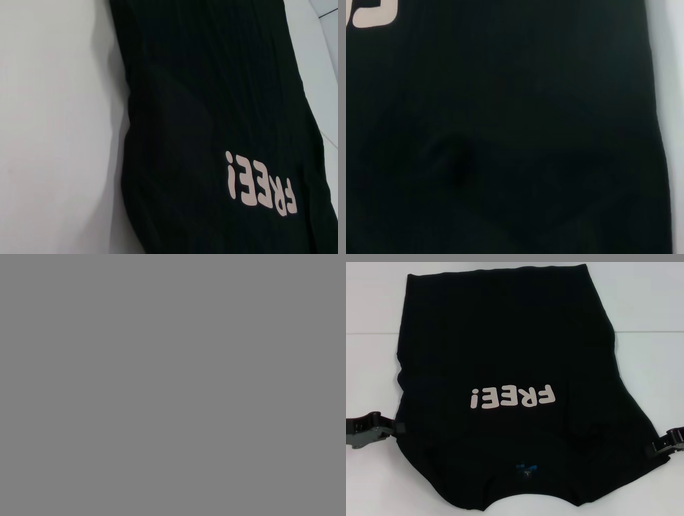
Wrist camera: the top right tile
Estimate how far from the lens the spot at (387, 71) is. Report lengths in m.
0.269 metres

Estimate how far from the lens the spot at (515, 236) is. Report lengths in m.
0.220 metres

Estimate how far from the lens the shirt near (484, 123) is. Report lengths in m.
0.237 metres

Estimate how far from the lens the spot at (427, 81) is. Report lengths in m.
0.256 metres

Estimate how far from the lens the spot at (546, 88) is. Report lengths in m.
0.227 metres

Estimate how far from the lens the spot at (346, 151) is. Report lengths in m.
0.271 metres

